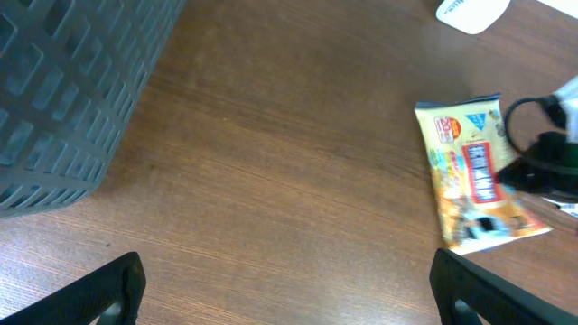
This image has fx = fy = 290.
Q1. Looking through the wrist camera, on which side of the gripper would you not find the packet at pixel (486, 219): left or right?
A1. left

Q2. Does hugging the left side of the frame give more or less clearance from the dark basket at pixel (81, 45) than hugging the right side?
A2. less

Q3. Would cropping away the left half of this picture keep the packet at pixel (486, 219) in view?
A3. yes

